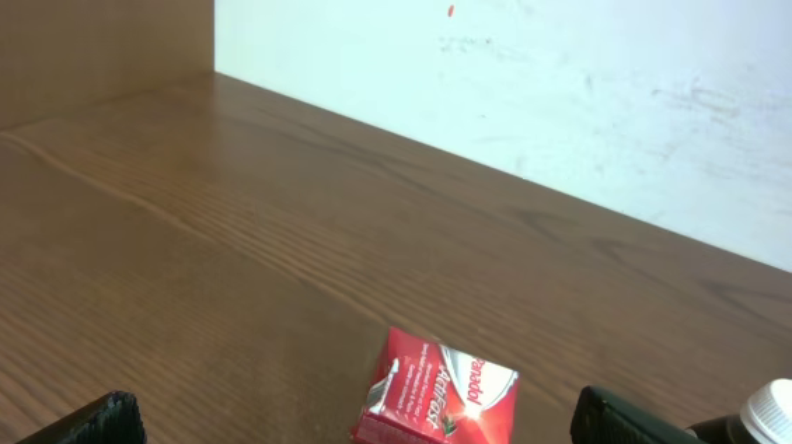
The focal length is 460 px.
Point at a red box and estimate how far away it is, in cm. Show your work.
Pixel: (438, 411)
Endpoints: (372, 386), (509, 436)
Span in pixels = √((509 - 372)² + (436 - 386)²) = 146 px
Physical span ≈ 7.8 cm
Distance = focal length · physical span / span in pixels = 460 · 7.8 / 146 = 24.6 cm
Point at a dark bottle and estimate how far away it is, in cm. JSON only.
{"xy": [750, 434], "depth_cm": 19.5}
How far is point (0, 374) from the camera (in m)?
0.262
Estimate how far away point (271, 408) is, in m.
0.272
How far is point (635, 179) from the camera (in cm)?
52.2
